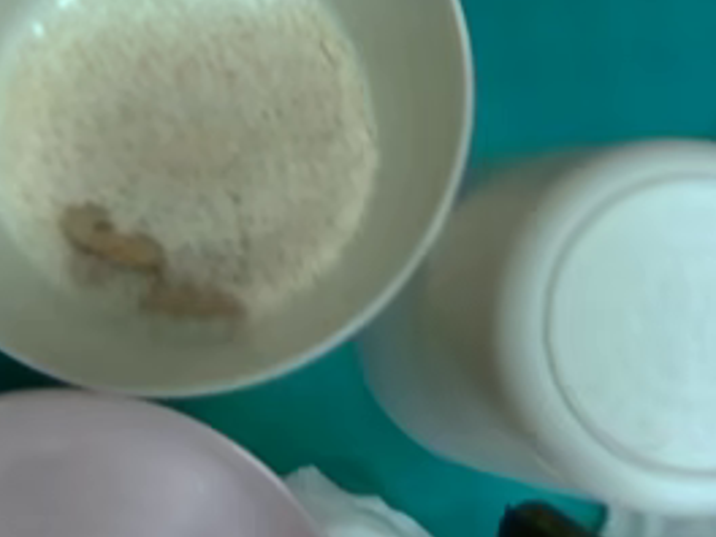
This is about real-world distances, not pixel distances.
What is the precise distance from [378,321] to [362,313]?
1.09 inches

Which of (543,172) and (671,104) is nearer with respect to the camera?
(543,172)

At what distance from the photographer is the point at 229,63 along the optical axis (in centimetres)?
20.4

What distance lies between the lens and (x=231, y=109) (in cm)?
20.2

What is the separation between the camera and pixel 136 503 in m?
0.179

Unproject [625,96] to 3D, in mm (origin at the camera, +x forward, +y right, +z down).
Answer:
(228, 64, -42)

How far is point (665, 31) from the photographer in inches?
9.05

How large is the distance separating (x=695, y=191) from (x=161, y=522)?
0.119 meters

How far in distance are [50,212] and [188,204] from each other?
0.109 ft

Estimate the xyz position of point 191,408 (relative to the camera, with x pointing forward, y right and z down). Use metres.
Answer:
(0.212, -0.041, 0.034)

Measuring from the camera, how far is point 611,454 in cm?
13.8

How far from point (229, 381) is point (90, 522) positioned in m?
0.048

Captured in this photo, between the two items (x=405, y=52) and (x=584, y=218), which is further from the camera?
(x=405, y=52)

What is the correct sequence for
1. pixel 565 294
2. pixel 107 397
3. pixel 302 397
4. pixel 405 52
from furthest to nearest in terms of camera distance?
1. pixel 302 397
2. pixel 405 52
3. pixel 107 397
4. pixel 565 294

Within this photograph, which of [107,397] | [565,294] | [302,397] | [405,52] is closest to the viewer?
[565,294]

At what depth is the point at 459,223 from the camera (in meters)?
0.165

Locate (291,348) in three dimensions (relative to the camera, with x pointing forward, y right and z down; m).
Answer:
(0.173, -0.013, 0.015)

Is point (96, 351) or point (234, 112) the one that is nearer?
point (96, 351)

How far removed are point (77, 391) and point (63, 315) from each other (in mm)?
33

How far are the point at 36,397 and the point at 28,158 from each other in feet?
0.219

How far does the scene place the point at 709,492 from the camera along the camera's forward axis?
0.463 ft

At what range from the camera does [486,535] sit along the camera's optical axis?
0.222 meters

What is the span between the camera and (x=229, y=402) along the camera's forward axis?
21.3 centimetres
